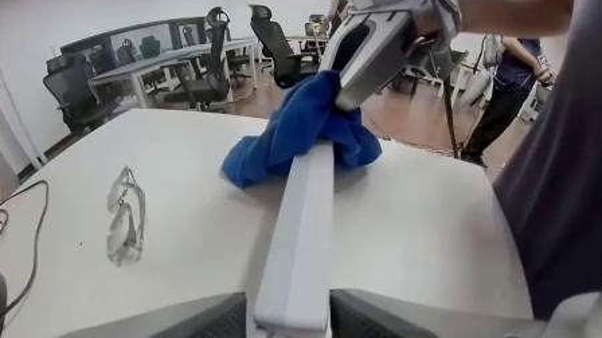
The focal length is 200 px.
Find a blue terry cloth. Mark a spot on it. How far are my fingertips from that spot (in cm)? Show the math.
Where the fingertips would meet: at (297, 282), depth ≈ 11.0 cm
Blue terry cloth: at (308, 116), depth ≈ 15.3 cm
Forward = object depth - fingertip depth = 15.3 - 11.0 = 4.3 cm
Right of the fingertips ≈ 1.1 cm
Down from the fingertips ≈ -11.2 cm
Straight-line distance = √(forward² + right² + down²) = √(4.3² + 1.1² + (-11.2)²) = 12.0 cm
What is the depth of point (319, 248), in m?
0.113
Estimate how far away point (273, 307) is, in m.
0.095
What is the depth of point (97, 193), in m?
0.220
